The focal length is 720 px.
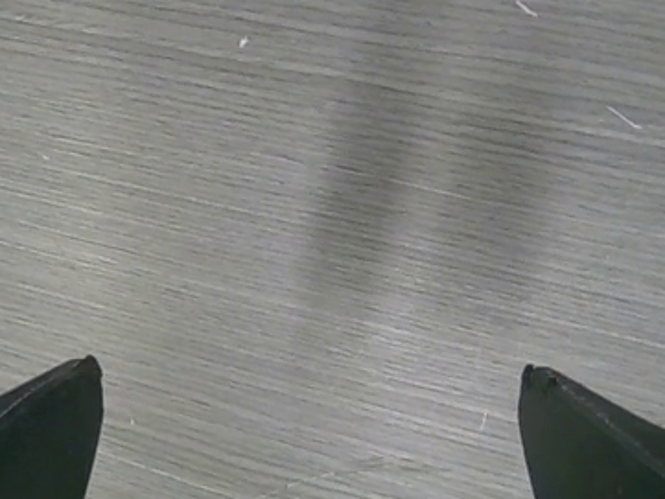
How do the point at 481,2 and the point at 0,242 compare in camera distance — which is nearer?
the point at 481,2

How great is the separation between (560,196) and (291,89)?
99 millimetres

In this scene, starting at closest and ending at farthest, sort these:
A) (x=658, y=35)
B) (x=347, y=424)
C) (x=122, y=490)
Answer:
(x=658, y=35)
(x=347, y=424)
(x=122, y=490)

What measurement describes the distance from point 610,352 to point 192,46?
182mm

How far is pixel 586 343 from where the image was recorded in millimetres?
250

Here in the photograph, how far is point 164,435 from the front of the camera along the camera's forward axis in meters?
0.29

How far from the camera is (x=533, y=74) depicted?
0.24 metres

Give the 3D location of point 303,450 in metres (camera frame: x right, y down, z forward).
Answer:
(-0.012, 0.079, 0.278)

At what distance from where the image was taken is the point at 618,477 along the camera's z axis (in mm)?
99

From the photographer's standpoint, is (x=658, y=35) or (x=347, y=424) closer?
(x=658, y=35)

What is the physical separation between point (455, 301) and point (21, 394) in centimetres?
16.9

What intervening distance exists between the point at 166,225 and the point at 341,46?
0.09 meters

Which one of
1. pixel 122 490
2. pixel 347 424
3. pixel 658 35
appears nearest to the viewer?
pixel 658 35

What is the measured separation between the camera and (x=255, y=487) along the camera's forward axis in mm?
285

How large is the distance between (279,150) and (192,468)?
134 millimetres

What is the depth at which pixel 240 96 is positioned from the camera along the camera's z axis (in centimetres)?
25.9

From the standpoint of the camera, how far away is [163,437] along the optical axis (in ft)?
0.95

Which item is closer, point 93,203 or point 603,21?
point 603,21

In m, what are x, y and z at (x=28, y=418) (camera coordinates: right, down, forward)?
(-0.048, 0.027, 0.110)

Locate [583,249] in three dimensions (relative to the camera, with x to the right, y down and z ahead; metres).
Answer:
(0.084, 0.000, 0.245)

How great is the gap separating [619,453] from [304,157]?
17.8cm

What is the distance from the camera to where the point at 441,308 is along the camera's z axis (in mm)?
258

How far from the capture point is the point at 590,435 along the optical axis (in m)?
0.11
